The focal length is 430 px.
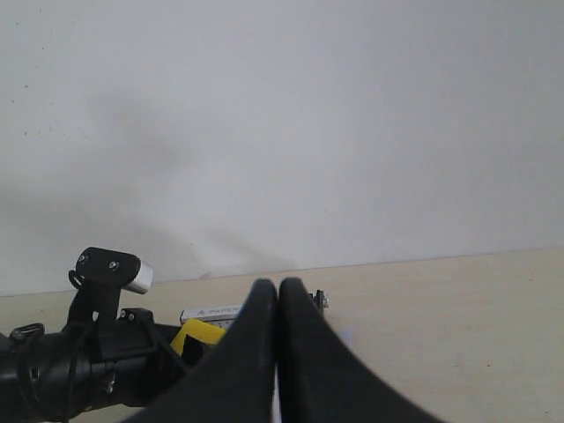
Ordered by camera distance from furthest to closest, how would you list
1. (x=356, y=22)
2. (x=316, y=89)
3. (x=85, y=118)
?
(x=85, y=118)
(x=316, y=89)
(x=356, y=22)

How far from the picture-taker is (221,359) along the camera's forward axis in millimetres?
78

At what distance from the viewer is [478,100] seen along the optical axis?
58.0 cm

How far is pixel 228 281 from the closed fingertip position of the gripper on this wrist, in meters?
0.611

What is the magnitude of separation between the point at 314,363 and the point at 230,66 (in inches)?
21.70

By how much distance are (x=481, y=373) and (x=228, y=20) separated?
50.9 cm

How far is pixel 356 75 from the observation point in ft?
1.900

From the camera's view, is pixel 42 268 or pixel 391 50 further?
pixel 42 268

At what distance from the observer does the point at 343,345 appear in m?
0.084

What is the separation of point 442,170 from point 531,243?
0.185m

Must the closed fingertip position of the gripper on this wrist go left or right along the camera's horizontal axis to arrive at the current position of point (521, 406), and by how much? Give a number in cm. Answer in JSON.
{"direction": "right", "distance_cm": 23.7}

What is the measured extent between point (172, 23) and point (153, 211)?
28.5 cm

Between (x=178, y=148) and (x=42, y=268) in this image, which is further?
(x=42, y=268)

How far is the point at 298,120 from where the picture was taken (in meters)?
0.611

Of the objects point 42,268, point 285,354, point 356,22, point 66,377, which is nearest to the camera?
point 285,354

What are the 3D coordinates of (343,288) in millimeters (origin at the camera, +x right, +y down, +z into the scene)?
(97, 150, 647)

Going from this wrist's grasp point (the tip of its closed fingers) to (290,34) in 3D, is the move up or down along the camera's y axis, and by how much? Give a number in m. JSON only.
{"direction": "up", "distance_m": 0.231}

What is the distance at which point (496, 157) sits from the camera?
0.609 meters

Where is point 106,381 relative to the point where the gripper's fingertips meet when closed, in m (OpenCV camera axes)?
(-0.121, 0.103, 0.191)

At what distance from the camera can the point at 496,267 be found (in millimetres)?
639

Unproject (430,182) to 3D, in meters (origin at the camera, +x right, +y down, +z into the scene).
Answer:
(0.221, -0.006, 0.633)

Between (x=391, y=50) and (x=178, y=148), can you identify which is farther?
(x=178, y=148)

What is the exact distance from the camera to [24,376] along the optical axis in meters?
0.276

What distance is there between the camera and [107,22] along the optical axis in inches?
22.81

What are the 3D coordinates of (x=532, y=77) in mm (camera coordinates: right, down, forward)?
(326, -140, 562)

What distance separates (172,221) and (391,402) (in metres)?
0.659

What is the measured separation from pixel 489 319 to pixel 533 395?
0.381ft
